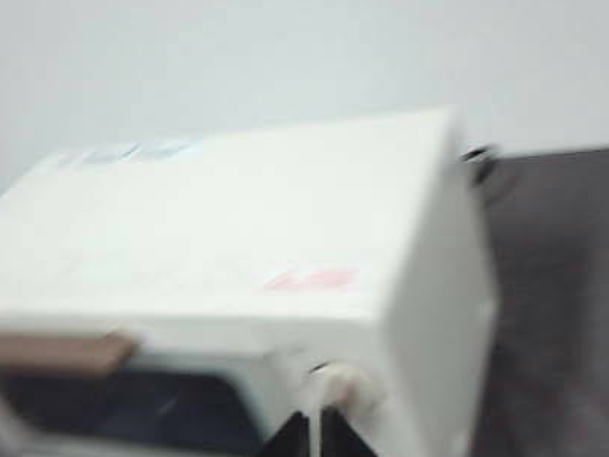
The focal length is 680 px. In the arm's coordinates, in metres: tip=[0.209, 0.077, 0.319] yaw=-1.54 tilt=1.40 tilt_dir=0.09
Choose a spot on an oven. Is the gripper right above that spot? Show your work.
Oven: at (223, 274)
Going straight down, the gripper lands: below the image
Offset right in the image ≈ -0.076 m
Offset up in the image ≈ 0.218 m
Image right, in the arm's axes = (cos(yaw), sin(yaw)) = (cos(-1.54), sin(-1.54)) = (0.031, -1.000)
Image up, in the arm's axes = (-sin(yaw), cos(yaw)) = (1.000, 0.031)
Move = offset right × image right + offset up × image up = -0.076 × (0.031, -1.000) + 0.218 × (1.000, 0.031) = (0.216, 0.083) m
New position = tip + move = (0.209, 0.077) + (0.216, 0.083) = (0.425, 0.160) m
Distance to move = √(0.216² + 0.083²) = 0.231 m
Lined up (within 0.02 m)? 0.231 ≥ 0.02, so no
